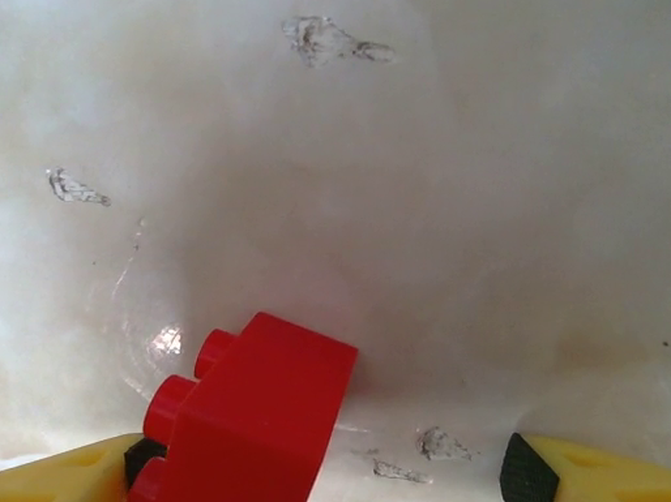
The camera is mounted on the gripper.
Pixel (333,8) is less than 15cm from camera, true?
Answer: yes
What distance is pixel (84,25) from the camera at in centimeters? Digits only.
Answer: 8.3
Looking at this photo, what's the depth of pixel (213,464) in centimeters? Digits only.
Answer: 6.9
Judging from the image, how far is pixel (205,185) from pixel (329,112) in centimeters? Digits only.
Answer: 2.4
